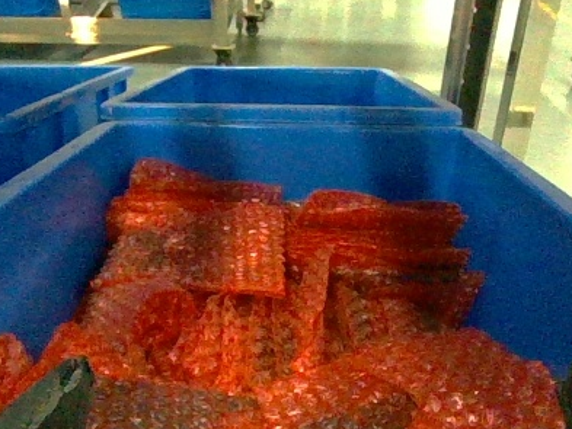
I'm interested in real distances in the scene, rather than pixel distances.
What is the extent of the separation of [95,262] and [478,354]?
0.303 m

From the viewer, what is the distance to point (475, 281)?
1.544ft

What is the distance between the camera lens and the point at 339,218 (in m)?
0.479

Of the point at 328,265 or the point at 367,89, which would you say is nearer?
the point at 328,265

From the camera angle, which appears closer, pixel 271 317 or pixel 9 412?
pixel 9 412

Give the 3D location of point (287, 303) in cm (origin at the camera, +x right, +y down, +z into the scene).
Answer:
(0.1, 6.3, 41.0)

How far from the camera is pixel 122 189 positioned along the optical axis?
549 millimetres

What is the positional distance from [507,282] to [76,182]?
0.327 meters

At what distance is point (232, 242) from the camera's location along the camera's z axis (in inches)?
17.81

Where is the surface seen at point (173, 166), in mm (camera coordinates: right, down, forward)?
(-103, -43, 532)

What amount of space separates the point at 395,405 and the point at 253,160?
0.332 m

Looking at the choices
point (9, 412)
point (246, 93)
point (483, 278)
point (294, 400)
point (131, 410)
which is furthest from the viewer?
point (246, 93)

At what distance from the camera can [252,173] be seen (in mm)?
573

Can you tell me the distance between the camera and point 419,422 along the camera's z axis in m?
0.274

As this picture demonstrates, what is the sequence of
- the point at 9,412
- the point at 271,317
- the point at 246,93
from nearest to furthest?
the point at 9,412 → the point at 271,317 → the point at 246,93

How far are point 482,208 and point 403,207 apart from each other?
0.063m

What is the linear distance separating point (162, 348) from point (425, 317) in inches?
8.32

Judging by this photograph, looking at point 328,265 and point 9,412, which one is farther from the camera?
point 328,265

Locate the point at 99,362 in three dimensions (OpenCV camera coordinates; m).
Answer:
(-0.096, 0.077, 0.295)

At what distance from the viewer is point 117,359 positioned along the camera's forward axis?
11.95 inches

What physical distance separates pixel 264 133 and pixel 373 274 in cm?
18.3

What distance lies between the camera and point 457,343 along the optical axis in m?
0.320

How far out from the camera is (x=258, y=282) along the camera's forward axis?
40.8 centimetres
